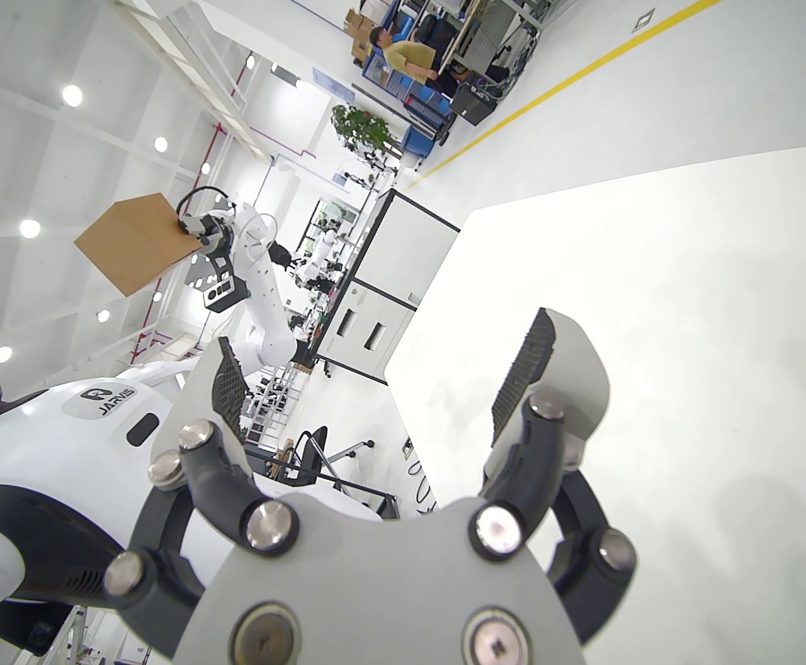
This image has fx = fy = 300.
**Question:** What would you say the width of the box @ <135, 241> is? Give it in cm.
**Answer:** 11.0

